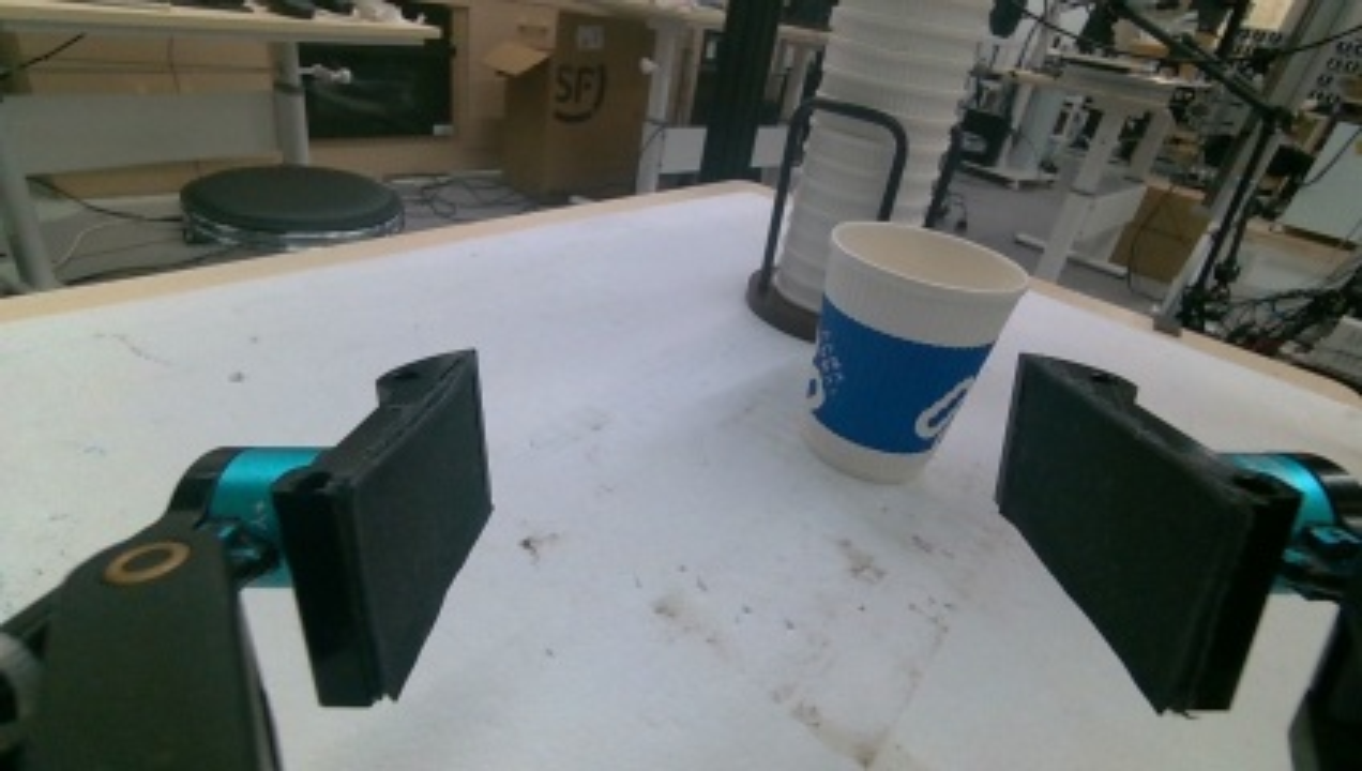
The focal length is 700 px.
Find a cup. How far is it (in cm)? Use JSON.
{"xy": [923, 290], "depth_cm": 24.5}
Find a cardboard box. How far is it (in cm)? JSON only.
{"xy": [1154, 245], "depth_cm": 294.9}
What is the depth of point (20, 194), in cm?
134.4
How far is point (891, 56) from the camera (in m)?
0.351
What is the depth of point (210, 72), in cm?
184.4
